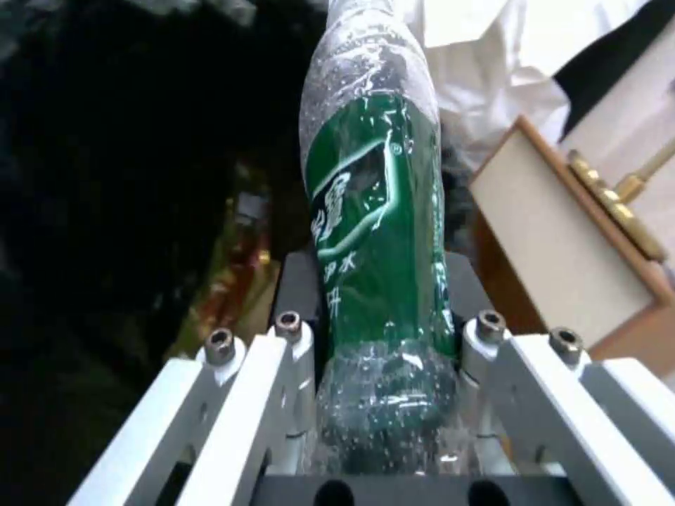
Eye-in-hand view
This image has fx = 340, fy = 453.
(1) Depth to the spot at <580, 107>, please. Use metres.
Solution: Close to 0.95 metres.
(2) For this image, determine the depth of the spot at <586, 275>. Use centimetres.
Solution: I'd estimate 59 centimetres.
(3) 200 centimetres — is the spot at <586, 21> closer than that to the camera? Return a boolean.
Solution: True
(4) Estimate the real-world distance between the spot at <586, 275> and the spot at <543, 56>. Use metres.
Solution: Close to 0.44 metres.
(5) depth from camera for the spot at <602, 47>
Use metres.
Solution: Roughly 0.89 metres.
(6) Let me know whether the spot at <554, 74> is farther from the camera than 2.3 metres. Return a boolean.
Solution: False
